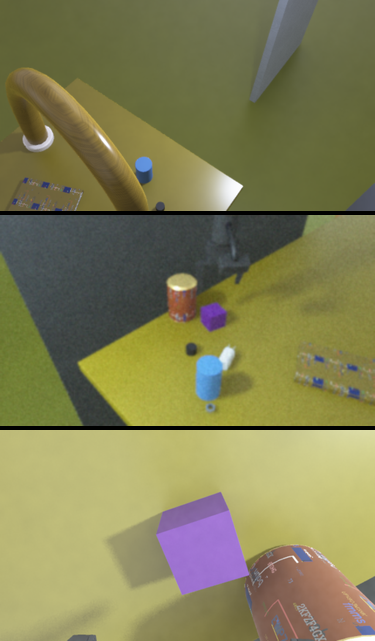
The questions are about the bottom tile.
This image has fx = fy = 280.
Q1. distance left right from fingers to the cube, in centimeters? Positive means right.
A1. 0.5

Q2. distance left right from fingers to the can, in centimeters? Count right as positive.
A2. 6.5

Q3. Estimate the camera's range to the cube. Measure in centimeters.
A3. 17.3

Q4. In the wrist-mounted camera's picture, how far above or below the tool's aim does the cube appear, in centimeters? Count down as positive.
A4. -1.2

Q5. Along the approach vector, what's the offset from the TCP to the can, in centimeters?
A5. 4.8

